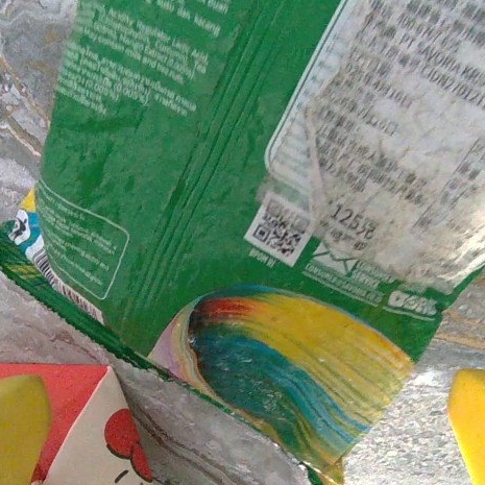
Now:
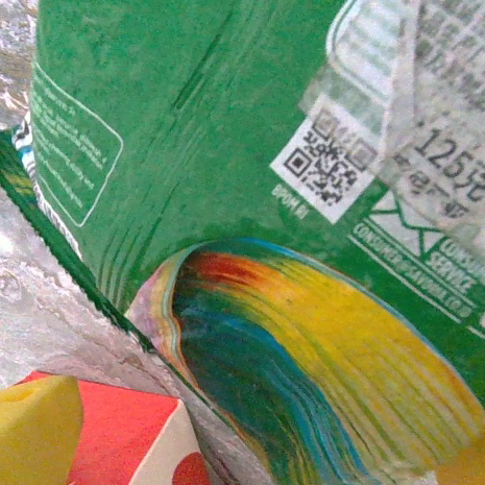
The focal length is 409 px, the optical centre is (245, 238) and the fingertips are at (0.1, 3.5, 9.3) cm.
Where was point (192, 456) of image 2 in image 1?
[121, 411]
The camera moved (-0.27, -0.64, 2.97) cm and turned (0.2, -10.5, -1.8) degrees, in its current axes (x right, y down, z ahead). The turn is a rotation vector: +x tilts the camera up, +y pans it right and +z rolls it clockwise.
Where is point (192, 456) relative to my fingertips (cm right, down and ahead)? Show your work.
Same point in image 1: (121, 411)
Lens distortion: small
Without the rotation = (121, 411) rotated by (-0.2, 10.5, 1.8) degrees = (194, 403)
Disparity in y = 403 - 456 = -53 px
Pixels from centre = 403 - 238 = 165 px
Depth = (focal length * move down - pixels from centre * move ahead) / disparity = (409 * (-0.64) - 165 * 2.97) / (-53) = (-261.76 - 490.05) / (-53) = -751.81 / (-53) = 14.2 cm
Right of the camera = (x - centre x) * depth / focal length = (192 - 245) * 14.2 / 409 = -1.8 cm
Down from the camera = (y - centre y) * depth / focal length = (456 - 238) * 14.2 / 409 = 7.6 cm
Offset = (right, down, depth) - fingertips = (-1.8, 7.6, 14.2) - (0.1, 3.5, 9.3) = (-1.9, 4.1, 4.9) cm
Between the fingers? no
